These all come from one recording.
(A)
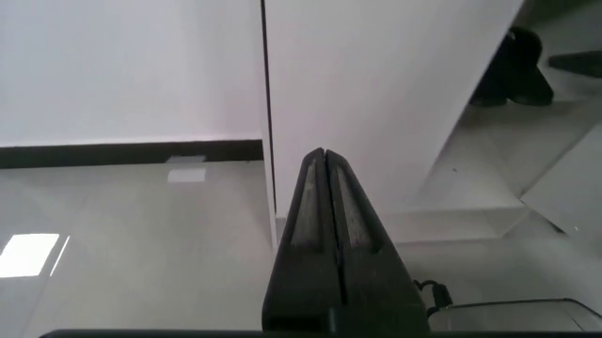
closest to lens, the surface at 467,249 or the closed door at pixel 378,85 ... The closed door at pixel 378,85.
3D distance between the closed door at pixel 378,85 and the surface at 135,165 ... 52.4 cm.
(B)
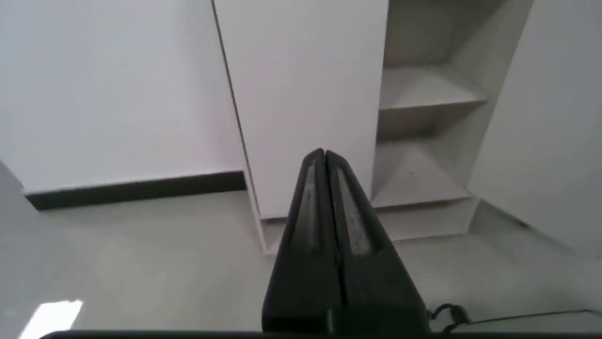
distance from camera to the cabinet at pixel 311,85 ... 40.2 cm.
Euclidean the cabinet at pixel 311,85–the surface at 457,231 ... 39.5 cm.
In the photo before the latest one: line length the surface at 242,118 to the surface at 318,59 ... 32.8 cm.
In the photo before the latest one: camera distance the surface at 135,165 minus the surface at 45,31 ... 16.2 cm.
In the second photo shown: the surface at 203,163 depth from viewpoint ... 74.0 cm.
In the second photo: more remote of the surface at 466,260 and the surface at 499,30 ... The surface at 466,260.
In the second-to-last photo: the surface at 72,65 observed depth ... 50.7 cm.
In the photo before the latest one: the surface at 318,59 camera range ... 30.0 cm.
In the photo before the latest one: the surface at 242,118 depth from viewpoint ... 60.1 cm.
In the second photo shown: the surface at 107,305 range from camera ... 52.4 cm.
